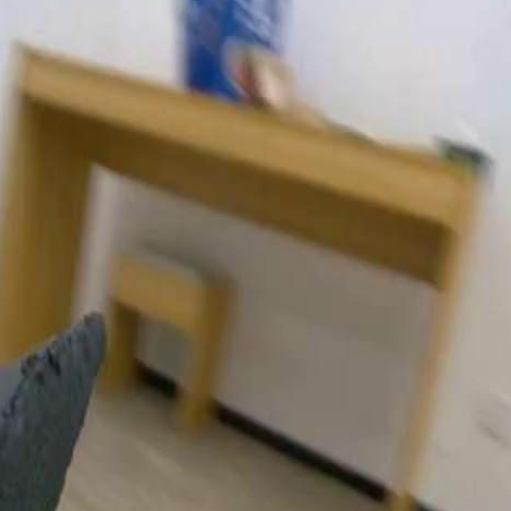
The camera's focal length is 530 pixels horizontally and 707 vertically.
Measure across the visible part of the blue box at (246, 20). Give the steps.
True span ≈ 32.2 cm
Edges: (180, 20), (286, 20)
Span in pixels = 286 - 180 = 106 px
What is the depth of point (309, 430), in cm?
186.1
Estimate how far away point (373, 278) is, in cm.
176.8
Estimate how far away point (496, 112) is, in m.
1.577
